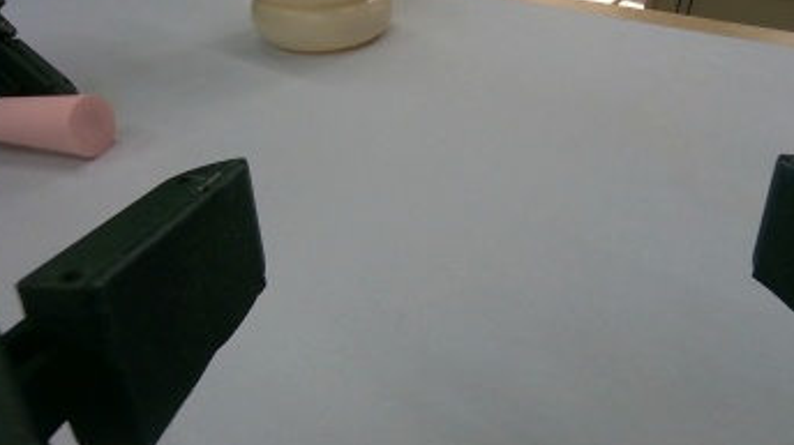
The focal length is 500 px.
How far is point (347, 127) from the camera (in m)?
0.274
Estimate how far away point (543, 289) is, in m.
0.181
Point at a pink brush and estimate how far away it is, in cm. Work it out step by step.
Pixel: (61, 123)
Opposite edges: (49, 97), (49, 148)
Size in pixels = 148 - 97 = 51 px
Real size ≈ 2.5 cm
Distance = focal length × real size / size in pixels = 500 × 2.5 / 51 = 24.5 cm
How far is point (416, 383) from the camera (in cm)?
15.2
